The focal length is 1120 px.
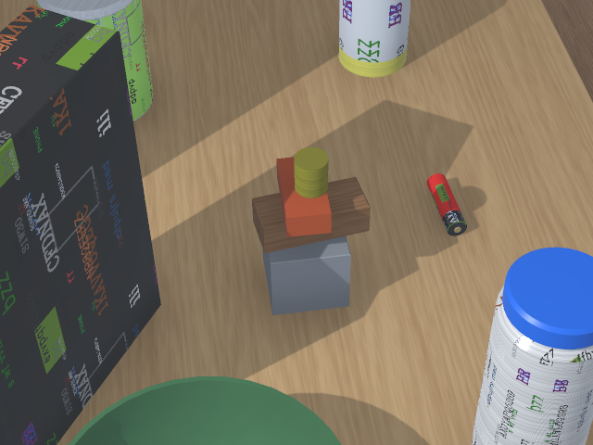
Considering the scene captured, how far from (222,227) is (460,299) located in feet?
0.57

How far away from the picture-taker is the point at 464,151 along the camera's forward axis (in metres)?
0.84

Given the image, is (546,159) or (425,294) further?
(546,159)

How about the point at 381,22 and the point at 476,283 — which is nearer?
the point at 476,283

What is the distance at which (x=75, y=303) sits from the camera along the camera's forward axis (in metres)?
0.63

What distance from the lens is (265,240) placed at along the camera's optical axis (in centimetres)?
69.4

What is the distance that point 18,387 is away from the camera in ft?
1.98

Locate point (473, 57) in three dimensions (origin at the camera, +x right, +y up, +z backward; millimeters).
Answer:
(145, 136, -924)

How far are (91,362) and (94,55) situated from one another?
19.9cm

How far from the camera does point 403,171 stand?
829 millimetres

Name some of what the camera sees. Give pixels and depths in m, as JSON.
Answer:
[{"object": "block", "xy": [299, 207], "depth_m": 0.676}]

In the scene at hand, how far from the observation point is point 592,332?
53.4cm

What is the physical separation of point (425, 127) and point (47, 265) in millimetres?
369

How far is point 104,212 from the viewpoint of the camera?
63.0cm

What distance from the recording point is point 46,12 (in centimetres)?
59.6

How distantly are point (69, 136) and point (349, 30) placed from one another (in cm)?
36.6

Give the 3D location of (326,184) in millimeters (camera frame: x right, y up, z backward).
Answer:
(18, 23, -681)

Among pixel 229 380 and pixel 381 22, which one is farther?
pixel 381 22
